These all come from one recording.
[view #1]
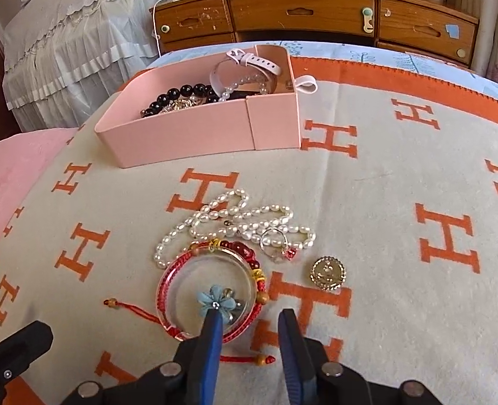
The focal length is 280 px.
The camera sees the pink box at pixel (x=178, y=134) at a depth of 0.210 m.
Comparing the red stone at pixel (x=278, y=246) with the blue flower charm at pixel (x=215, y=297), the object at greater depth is the red stone.
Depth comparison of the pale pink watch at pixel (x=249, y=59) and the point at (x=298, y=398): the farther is the pale pink watch at pixel (x=249, y=59).
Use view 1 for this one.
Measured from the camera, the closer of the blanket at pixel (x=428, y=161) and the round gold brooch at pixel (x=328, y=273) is the round gold brooch.
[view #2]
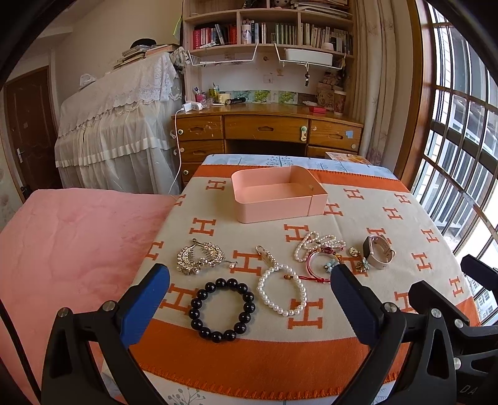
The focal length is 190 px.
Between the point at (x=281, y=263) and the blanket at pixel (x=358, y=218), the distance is 0.207 m.
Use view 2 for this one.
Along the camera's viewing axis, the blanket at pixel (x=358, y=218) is 0.358 m out.
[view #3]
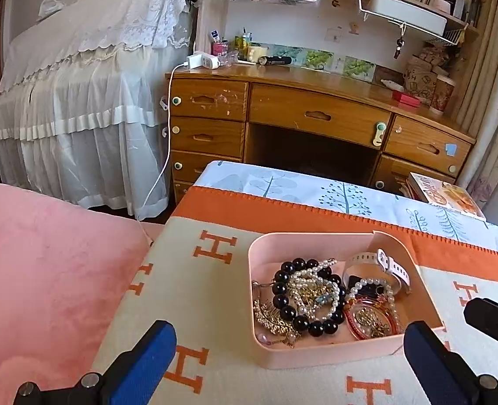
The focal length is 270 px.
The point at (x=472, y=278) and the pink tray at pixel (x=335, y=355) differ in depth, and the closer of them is the pink tray at pixel (x=335, y=355).
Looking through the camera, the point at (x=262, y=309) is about 0.245 m away.
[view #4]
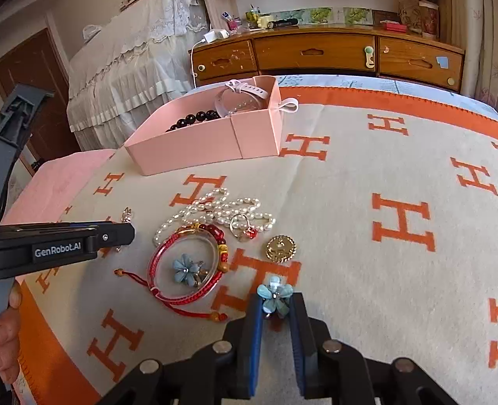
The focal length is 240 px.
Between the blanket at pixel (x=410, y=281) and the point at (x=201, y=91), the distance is 0.331 m.
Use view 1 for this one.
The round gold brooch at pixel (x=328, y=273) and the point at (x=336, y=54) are 0.339 m apart.
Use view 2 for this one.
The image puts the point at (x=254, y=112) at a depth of 0.977 m.
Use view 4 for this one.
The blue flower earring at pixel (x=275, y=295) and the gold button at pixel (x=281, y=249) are 0.035 m apart.
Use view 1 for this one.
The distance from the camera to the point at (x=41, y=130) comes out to 0.746 m.
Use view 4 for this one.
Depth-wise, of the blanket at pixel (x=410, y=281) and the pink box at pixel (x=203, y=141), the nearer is the blanket.
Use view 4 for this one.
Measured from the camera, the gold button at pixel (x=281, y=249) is 0.146 m away.
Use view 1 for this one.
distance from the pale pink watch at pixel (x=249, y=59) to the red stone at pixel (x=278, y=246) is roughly 0.169 m
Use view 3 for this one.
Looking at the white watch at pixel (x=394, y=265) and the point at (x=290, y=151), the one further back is the point at (x=290, y=151).
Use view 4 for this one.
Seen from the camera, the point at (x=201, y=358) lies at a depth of 0.062 m.
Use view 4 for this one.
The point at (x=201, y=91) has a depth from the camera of 0.314 m.
